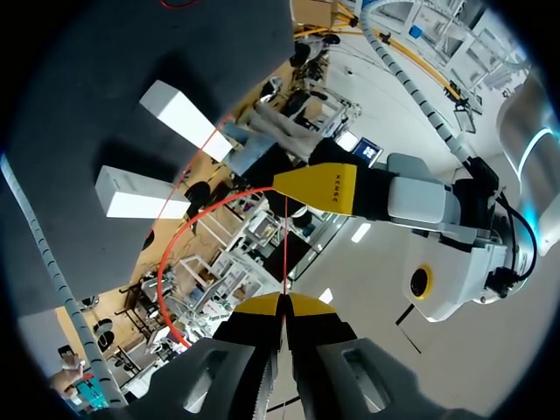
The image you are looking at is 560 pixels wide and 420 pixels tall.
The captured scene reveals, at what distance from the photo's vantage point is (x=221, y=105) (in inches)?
18.37

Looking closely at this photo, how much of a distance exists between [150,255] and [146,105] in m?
2.350

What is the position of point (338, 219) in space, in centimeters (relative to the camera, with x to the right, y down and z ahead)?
(187.1, 17.4, 633.0)

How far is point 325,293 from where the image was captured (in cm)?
369.7

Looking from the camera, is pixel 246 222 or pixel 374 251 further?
pixel 374 251

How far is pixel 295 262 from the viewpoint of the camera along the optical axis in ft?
7.389

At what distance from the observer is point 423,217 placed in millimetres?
72

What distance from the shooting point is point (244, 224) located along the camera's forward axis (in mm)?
1910

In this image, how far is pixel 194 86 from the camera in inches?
13.02

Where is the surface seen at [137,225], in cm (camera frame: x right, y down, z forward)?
(-49.0, 3.7, 46.9)

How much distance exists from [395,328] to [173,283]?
3304 millimetres

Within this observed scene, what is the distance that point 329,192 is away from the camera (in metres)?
0.093

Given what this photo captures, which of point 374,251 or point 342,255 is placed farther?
point 342,255

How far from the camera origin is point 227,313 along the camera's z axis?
2.431 m

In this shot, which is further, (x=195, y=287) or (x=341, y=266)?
(x=195, y=287)

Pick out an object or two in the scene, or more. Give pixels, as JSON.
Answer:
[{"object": "strap", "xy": [286, 241]}]

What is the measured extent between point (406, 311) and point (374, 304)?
65.8 cm

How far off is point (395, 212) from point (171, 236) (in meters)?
2.599
